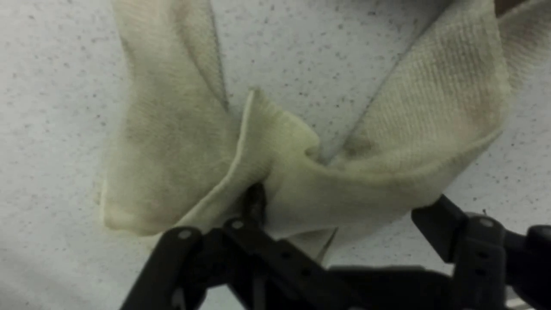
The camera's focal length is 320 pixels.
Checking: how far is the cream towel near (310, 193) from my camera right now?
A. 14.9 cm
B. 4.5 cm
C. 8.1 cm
A
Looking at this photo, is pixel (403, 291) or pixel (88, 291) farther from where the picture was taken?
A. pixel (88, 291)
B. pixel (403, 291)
A
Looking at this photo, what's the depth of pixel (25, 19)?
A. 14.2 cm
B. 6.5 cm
A
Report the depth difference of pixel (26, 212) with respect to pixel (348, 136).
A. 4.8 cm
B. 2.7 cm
A
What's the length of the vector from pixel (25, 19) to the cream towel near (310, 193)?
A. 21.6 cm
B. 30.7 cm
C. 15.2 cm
C
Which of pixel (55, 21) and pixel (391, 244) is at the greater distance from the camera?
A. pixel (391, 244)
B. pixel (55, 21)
A
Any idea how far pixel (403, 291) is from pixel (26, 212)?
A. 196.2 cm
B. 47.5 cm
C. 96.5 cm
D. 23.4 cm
D
